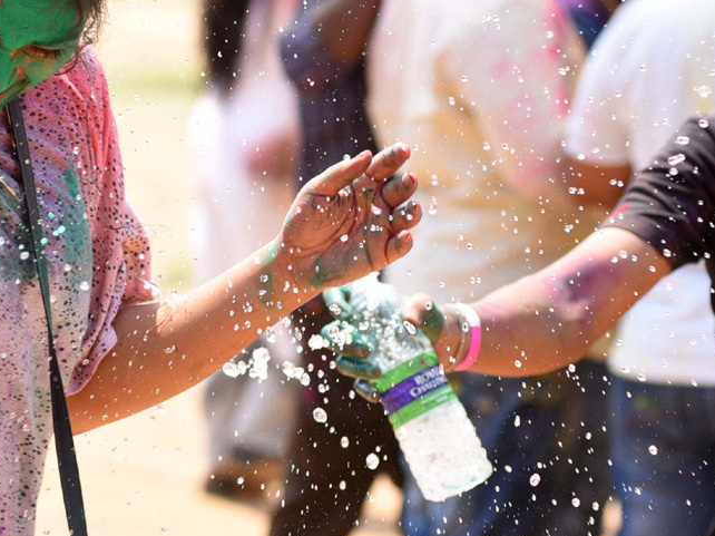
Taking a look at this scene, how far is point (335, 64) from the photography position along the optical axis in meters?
7.51

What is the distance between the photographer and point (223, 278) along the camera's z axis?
442cm

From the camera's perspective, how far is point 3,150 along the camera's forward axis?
395 centimetres

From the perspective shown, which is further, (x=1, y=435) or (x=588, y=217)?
(x=588, y=217)

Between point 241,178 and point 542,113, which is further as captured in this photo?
point 241,178

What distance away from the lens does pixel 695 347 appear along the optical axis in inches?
267

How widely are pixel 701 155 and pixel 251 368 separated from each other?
215 inches

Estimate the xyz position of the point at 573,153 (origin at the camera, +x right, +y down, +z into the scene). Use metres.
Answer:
(0.50, -0.27, 7.10)

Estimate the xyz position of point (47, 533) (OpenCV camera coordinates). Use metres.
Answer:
(-1.02, 0.87, 10.05)

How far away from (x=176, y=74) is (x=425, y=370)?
24.3 m

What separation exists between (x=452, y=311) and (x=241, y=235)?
18.5 feet

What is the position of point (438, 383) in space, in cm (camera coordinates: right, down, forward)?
(12, 17, 460)

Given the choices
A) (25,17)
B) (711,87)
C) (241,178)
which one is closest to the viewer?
(25,17)

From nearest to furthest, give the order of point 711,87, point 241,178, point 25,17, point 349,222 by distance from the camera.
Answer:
point 25,17 → point 349,222 → point 711,87 → point 241,178

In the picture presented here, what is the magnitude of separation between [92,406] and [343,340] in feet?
1.23

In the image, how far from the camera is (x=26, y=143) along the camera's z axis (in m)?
3.99

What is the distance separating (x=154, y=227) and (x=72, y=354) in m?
10.3

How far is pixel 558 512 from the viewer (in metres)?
7.04

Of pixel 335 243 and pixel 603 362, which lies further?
pixel 603 362

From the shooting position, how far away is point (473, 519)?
6.85 meters

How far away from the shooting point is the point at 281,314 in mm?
4319

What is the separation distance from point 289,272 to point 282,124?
572 centimetres

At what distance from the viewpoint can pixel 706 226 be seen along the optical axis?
4604 millimetres
